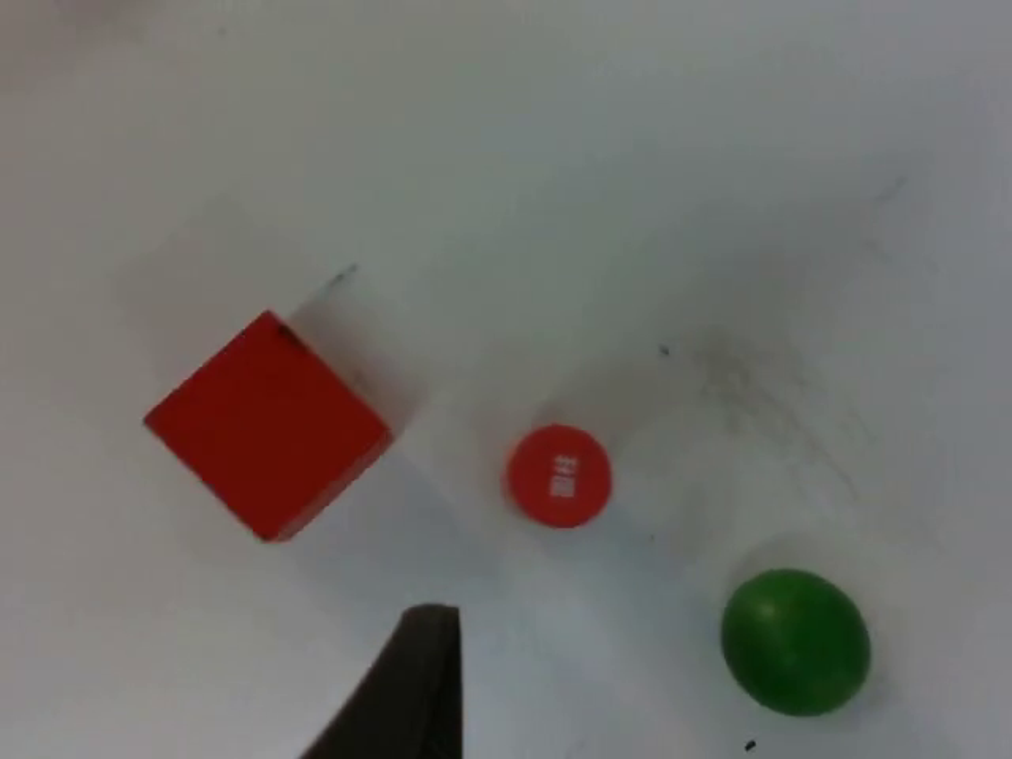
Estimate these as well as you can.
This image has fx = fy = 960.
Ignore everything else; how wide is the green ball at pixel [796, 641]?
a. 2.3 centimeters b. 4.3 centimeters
b.

